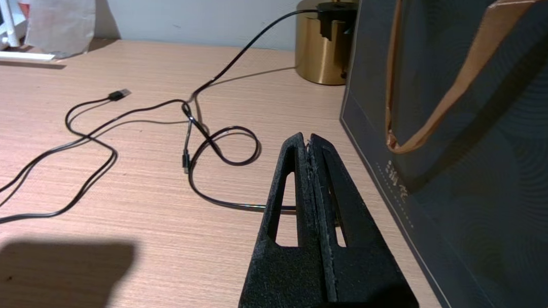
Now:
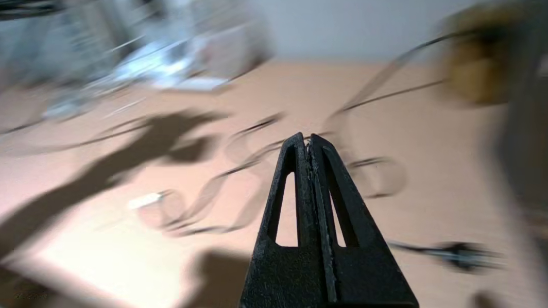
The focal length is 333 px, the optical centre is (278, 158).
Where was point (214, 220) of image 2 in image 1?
[23, 206]
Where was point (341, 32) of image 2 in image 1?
[195, 15]
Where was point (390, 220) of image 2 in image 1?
[245, 185]
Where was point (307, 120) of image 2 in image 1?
[159, 98]
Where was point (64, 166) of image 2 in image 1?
out of view
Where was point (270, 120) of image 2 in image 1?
[112, 97]
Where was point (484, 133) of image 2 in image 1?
[328, 107]
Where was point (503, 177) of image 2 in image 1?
[345, 137]
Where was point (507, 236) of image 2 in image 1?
hidden
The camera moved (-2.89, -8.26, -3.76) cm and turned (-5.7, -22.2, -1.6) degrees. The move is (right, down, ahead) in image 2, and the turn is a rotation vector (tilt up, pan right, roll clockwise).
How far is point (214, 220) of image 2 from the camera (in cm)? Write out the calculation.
Match in image 1: (23, 206)
Lens distortion: small
Without the rotation = (23, 206) rotated by (5.7, 22.2, 1.6) degrees = (188, 162)
Parallax in y = 162 - 220 = -58 px
Pixels from centre = 162 - 158 = 4 px
Depth = (focal length · move down - pixels from centre · move ahead) / parallax = (333 · (-8.26) - 4 · (-3.76)) / (-58) = (-2750.58 - (-15.04)) / (-58) = -2735.54 / (-58) = 47.2 cm
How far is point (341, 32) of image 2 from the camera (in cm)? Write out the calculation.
Match in image 1: (195, 15)
Lens distortion: small
Without the rotation = (195, 15) rotated by (5.7, 22.2, 1.6) degrees = (330, -24)
Parallax in y = -24 - 32 = -56 px
Pixels from centre = -24 - 158 = -182 px
Depth = (focal length · move down - pixels from centre · move ahead) / parallax = (333 · (-8.26) - (-182) · (-3.76)) / (-56) = (-2750.58 - 684.32) / (-56) = -3434.9 / (-56) = 61.3 cm
